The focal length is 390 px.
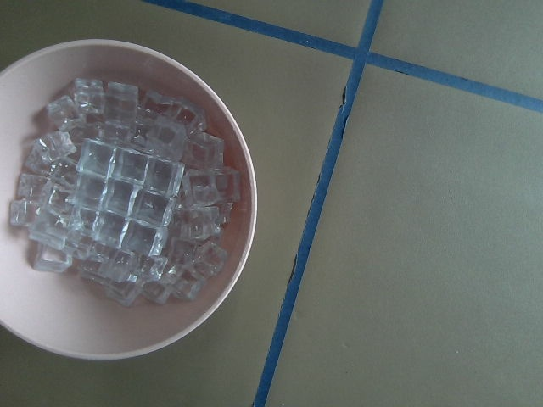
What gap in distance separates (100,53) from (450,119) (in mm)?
274

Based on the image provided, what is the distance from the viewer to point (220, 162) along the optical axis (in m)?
0.290

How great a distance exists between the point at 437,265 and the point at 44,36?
1.285 ft

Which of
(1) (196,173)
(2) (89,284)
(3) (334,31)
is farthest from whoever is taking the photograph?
(3) (334,31)

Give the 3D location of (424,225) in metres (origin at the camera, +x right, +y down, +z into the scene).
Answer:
(0.129, 0.020, 0.334)

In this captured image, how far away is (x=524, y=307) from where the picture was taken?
33.5 cm

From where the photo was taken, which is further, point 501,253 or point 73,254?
point 501,253

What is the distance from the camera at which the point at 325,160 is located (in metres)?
0.334

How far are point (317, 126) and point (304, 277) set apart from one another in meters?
0.130

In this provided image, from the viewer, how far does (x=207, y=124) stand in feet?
0.952

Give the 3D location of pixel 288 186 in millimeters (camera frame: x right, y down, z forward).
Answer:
(14, -13, 336)

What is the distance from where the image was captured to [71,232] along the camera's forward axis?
0.963ft

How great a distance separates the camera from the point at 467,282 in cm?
33.5

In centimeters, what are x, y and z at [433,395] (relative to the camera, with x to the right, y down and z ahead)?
(14.0, 16.8, 33.9)

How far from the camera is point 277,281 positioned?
339mm

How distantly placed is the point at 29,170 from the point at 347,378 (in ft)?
1.015

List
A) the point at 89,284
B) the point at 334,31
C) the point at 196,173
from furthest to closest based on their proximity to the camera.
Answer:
the point at 334,31, the point at 89,284, the point at 196,173

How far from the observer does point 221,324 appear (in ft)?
1.120

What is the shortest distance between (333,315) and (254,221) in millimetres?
141

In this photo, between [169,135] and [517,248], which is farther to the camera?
[517,248]

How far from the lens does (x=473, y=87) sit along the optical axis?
0.329 meters

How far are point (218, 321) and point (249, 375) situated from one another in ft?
0.178

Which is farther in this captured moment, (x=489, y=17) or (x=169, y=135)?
(x=489, y=17)
